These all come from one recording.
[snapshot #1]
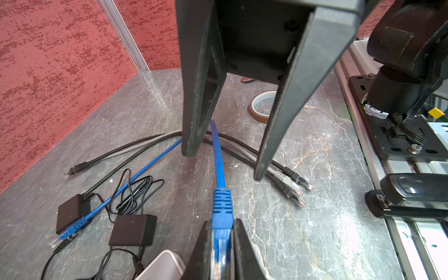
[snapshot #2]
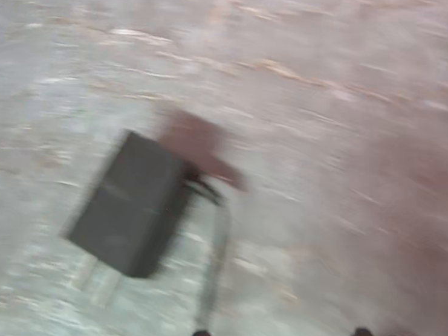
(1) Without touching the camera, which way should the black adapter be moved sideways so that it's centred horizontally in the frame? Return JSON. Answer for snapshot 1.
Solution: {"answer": "right"}
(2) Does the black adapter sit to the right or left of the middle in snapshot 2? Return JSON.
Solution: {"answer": "left"}
